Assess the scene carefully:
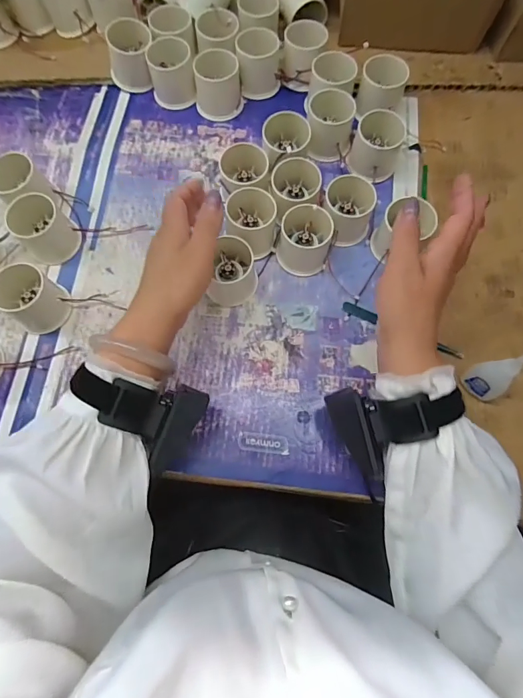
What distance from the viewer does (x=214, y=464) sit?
0.370 metres

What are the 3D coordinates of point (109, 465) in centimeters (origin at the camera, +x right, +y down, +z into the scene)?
(-10.9, 8.3, 28.9)

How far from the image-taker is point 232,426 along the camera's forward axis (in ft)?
1.251

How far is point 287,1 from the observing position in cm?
49.7

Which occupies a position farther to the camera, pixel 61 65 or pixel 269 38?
pixel 61 65

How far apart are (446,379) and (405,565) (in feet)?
0.495

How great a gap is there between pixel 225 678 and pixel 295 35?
600mm

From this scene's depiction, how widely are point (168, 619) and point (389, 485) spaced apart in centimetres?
18.6

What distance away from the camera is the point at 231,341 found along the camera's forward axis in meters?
0.408

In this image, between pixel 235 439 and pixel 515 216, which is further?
pixel 515 216

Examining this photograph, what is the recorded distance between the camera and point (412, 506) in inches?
12.05

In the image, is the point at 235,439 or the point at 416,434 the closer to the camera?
the point at 416,434

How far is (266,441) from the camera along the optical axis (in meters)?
0.378

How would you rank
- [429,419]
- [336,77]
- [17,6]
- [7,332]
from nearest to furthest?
[429,419], [7,332], [336,77], [17,6]

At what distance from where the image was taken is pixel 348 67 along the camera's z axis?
452 millimetres

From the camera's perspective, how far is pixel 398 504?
317 mm

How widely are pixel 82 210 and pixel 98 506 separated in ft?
1.083

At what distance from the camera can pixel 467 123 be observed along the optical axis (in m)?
0.485

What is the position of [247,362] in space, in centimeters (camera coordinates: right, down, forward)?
(-1.4, 1.3, 40.2)

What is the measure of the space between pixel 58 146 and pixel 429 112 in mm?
449

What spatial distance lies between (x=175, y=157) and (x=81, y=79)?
0.175 m

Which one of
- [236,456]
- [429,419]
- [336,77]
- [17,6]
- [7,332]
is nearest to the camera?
[429,419]

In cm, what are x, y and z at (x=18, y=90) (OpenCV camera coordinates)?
(-30.8, -32.7, 50.8)
